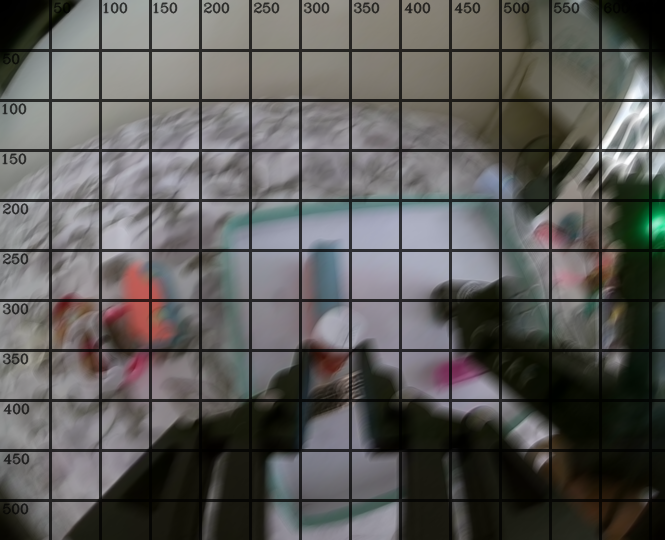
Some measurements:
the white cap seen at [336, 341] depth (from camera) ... 11 cm.
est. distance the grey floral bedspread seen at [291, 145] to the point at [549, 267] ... 40 cm.
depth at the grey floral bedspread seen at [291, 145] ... 28 cm.
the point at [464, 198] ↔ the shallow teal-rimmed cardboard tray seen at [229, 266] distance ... 25 cm.
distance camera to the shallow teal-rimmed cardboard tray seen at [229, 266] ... 17 cm.
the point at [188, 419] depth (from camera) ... 6 cm.
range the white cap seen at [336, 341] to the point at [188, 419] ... 7 cm.
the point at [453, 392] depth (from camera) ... 18 cm.
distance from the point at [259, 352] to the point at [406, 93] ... 52 cm.
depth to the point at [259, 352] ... 18 cm.
